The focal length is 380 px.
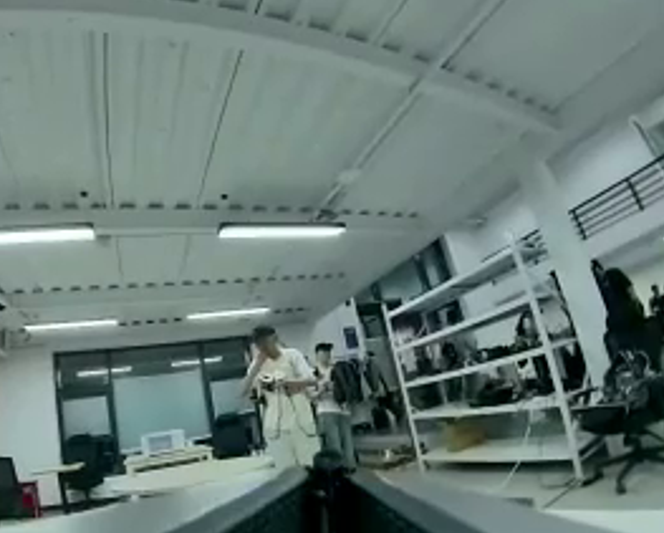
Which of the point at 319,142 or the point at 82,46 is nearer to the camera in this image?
the point at 82,46

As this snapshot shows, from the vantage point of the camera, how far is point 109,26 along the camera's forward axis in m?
1.448

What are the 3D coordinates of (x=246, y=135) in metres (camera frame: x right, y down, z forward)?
(-0.621, -0.960, 2.678)

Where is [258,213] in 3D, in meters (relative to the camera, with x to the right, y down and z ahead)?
(-0.717, -0.525, 3.695)

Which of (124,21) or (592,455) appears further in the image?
(592,455)

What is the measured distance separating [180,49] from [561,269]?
3.242 metres

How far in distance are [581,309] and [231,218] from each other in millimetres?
3198

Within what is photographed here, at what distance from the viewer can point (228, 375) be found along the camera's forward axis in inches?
211.80

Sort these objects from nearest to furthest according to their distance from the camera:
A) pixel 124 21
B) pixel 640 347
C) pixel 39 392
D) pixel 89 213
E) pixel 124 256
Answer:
pixel 124 21 < pixel 640 347 < pixel 89 213 < pixel 124 256 < pixel 39 392

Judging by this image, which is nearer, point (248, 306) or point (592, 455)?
point (592, 455)

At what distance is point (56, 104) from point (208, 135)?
1018 millimetres

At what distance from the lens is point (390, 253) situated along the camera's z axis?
509.2 cm

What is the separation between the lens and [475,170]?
12.316 ft

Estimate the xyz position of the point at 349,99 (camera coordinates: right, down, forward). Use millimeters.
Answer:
(123, -1154, 2534)

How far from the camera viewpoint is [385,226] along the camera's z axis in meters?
4.329

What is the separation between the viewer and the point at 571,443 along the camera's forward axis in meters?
2.376

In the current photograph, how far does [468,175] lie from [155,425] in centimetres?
513.2

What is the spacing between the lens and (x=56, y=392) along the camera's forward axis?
4867mm

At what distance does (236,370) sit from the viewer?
17.828 ft

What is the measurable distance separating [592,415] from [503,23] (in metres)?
2.482

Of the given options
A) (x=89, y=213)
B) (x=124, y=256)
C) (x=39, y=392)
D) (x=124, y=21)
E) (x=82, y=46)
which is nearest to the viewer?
(x=124, y=21)

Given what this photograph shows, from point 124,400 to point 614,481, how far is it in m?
5.610

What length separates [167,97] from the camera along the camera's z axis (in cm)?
217.6
